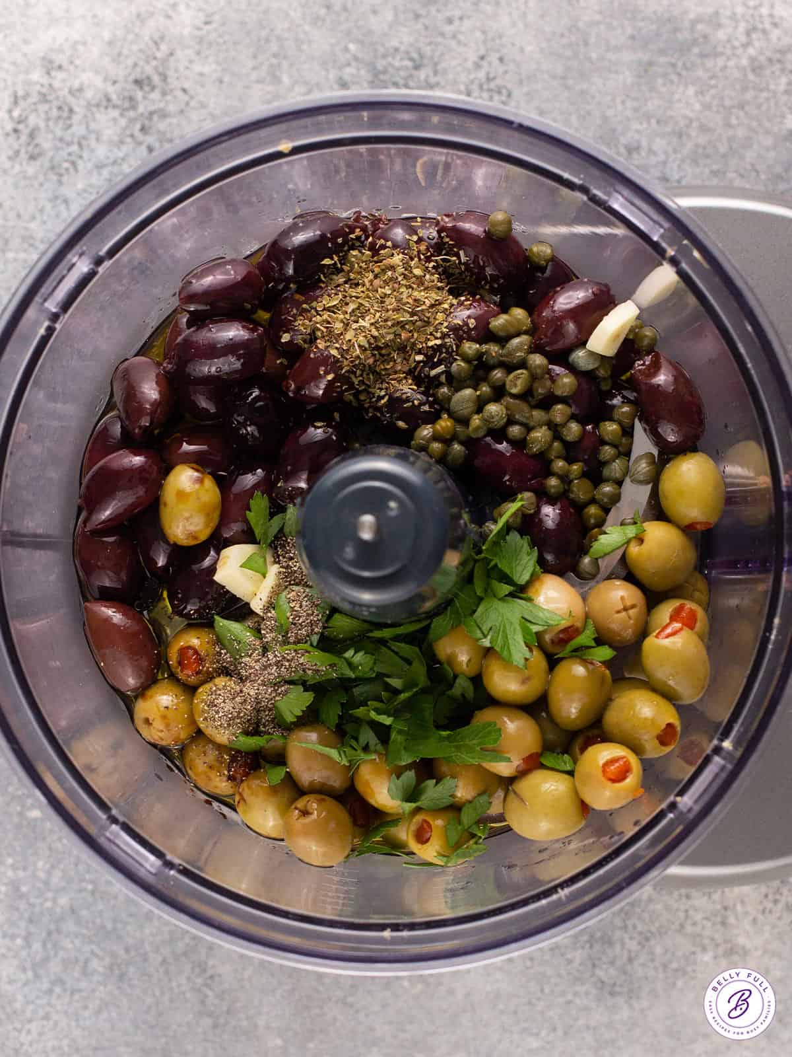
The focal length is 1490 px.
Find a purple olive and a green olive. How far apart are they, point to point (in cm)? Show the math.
Purple olive: pixel (668, 404), depth ~ 37.2 cm
Green olive: pixel (189, 505), depth ~ 37.4 cm
Difference in the image plane ~ 12.3 cm
Depth difference = 37.4 - 37.2 = 0.2 cm
Straight-line distance = sqrt(difference in the image plane**2 + depth difference**2) = sqrt(12.3**2 + 0.2**2) = 12.3 cm
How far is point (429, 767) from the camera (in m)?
0.38
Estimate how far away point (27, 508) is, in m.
0.39
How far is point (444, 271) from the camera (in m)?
0.38
